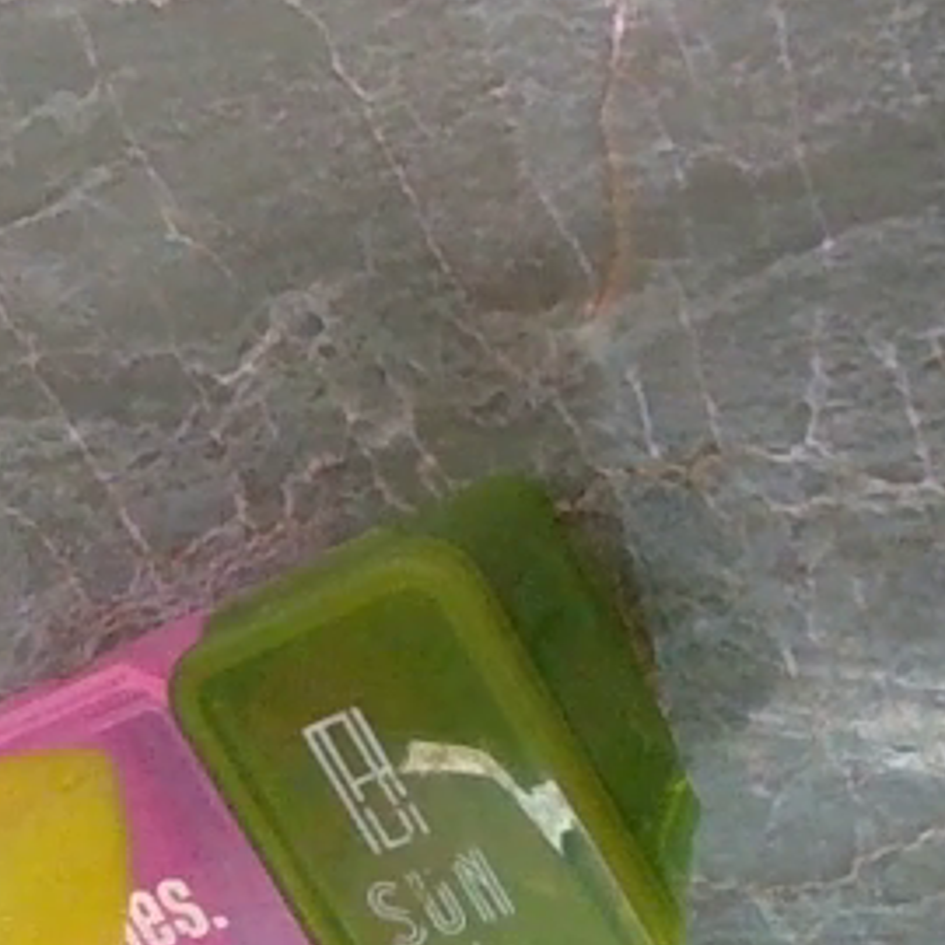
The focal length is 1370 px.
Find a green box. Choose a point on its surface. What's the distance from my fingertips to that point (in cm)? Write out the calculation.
Where the fingertips would meet: at (649, 818), depth ≈ 9.3 cm
Green box: at (425, 719), depth ≈ 10.2 cm
Ahead = object depth - fingertip depth = 10.2 - 9.3 = 0.9 cm
Right of the fingertips ≈ -1.7 cm
Down from the fingertips ≈ -0.4 cm
Straight-line distance = sqrt(ahead^2 + right^2 + down^2) = sqrt(0.9^2 + (-1.7)^2 + (-0.4)^2) = 2.0 cm
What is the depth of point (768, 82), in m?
0.108
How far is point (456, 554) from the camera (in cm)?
10.3
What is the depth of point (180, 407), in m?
0.130
